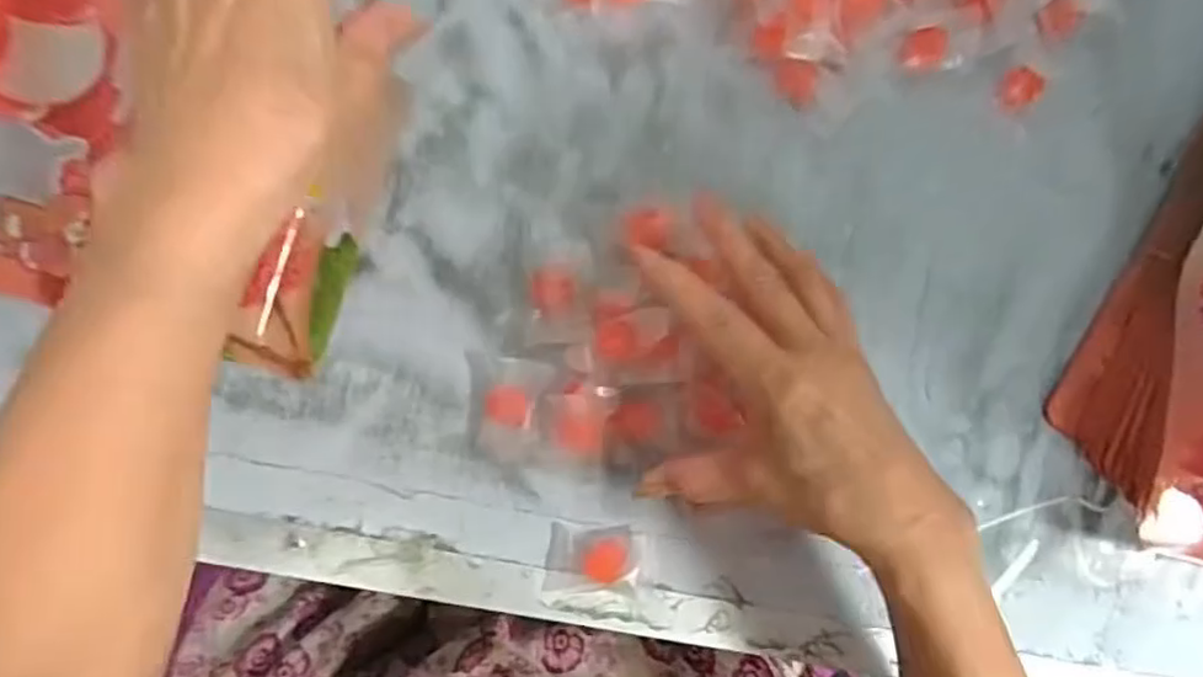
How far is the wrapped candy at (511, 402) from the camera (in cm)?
36.5
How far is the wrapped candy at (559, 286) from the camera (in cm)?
36.7
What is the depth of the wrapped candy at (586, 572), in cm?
37.1
